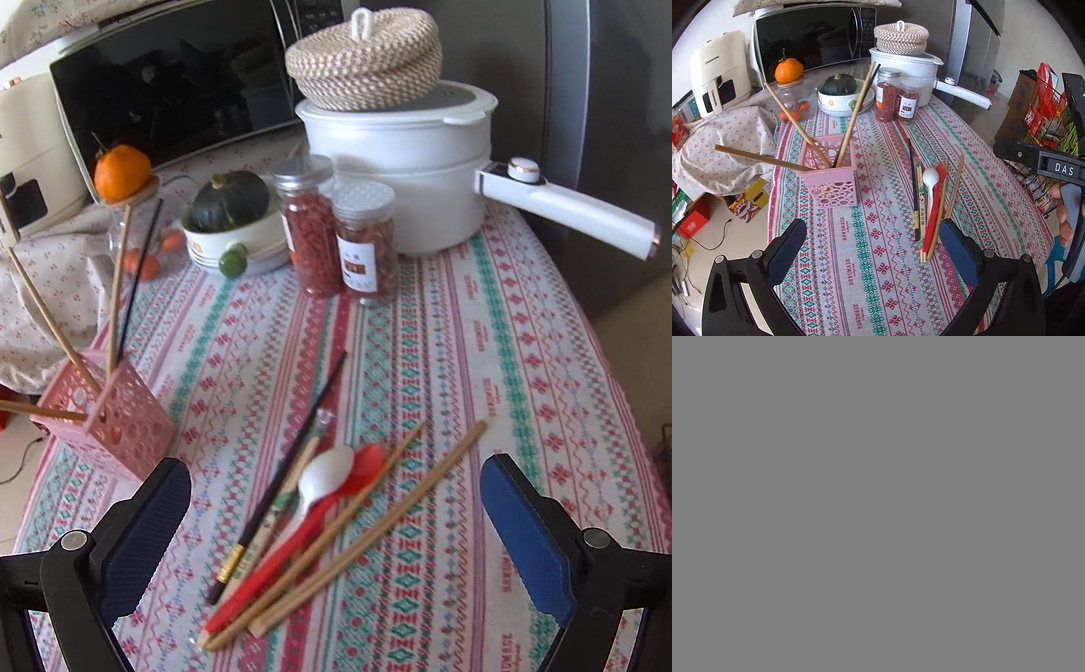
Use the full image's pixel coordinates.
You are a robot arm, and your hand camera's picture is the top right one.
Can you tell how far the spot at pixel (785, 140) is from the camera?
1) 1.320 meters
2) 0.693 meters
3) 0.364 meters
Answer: 3
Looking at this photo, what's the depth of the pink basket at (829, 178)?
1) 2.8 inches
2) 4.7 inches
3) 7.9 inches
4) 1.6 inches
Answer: 3
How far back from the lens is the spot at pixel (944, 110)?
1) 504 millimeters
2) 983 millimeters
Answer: 1
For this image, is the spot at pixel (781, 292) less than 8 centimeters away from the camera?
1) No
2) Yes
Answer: 1
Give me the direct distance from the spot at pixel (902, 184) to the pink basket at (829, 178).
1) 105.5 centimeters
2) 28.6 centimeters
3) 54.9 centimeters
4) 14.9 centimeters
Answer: 4
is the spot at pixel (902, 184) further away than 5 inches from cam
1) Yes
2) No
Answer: 1
